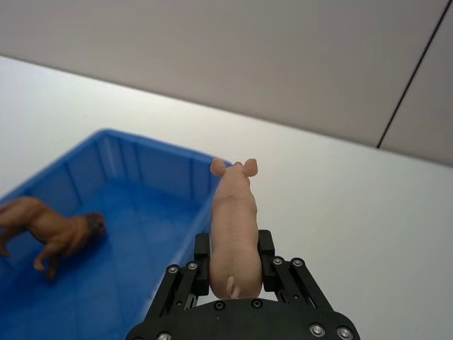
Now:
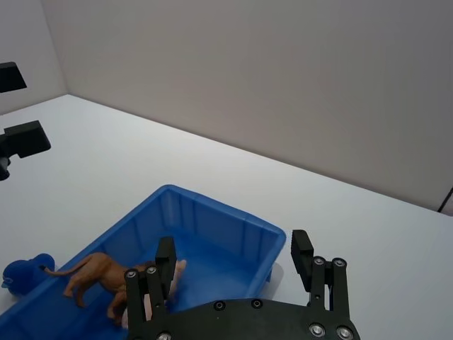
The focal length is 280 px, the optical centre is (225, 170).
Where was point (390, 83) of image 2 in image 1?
[328, 19]
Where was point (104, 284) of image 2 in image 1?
[34, 233]
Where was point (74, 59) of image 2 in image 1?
out of view
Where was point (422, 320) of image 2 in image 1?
[362, 236]
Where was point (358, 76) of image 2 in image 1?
[298, 14]
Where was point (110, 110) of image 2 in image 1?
[35, 69]
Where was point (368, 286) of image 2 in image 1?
[315, 214]
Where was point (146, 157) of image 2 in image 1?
[82, 114]
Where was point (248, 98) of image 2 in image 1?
[190, 45]
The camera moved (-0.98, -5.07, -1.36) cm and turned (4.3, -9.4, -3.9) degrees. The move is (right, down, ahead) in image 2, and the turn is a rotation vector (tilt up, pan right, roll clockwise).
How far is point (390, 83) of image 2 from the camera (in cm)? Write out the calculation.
Match in image 1: (328, 19)
Lens distortion: small
Without the rotation = (328, 19) rotated by (-4.3, 9.4, 3.9) degrees = (389, 44)
Disparity in y = 44 - 83 = -39 px
Pixels from centre = 44 - 170 = -126 px
Depth = (focal length * move down - pixels from centre * move ahead) / disparity = (280 * (-5.07) - (-126) * (-1.36)) / (-39) = (-1419.6 - 171.36) / (-39) = -1590.96 / (-39) = 40.8 cm
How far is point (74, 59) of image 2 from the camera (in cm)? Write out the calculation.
Match in image 1: out of view, so can't triangulate
Depth by eye: about 75.3 cm
